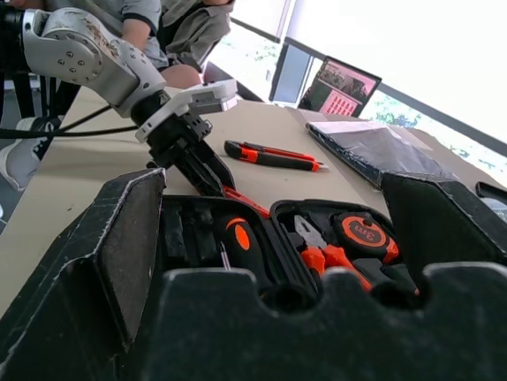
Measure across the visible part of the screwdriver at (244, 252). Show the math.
Actual size ~ 2.7 cm
Endpoints: (231, 259), (260, 246)
Apparent size = sqrt((260 - 231)**2 + (259 - 246)**2) = 32 px
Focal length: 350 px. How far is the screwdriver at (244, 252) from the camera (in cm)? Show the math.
Distance from the camera = focal length * actual size / apparent size = 350 * 2.7 / 32 = 29.5 cm
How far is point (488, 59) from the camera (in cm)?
81.1
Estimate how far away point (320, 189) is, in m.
0.48
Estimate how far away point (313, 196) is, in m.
0.46
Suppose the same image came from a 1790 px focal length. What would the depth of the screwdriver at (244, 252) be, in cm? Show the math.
Distance from the camera = focal length * actual size / apparent size = 1790 * 2.7 / 32 = 151.0 cm
